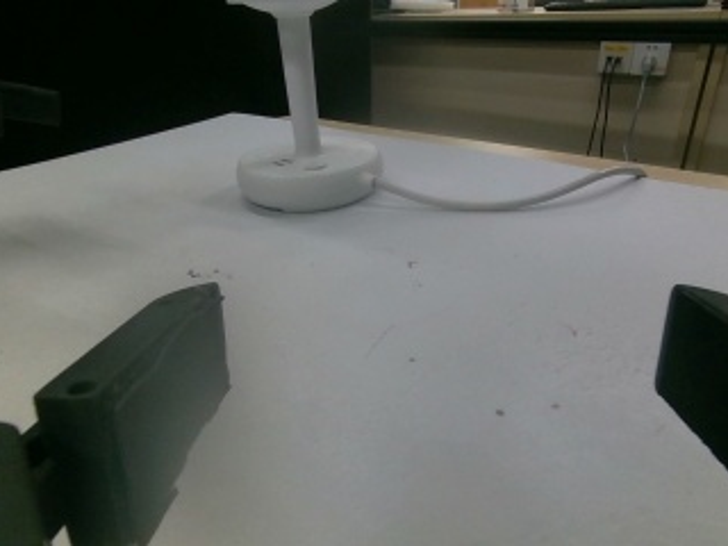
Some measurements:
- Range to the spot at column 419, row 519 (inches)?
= 6.0
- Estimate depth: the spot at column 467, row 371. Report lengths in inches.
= 8.2
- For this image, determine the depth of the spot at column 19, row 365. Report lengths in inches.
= 9.4
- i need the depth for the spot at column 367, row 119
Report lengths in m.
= 1.347
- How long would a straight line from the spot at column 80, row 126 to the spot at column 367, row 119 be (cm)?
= 73.7
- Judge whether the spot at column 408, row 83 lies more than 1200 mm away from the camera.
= yep
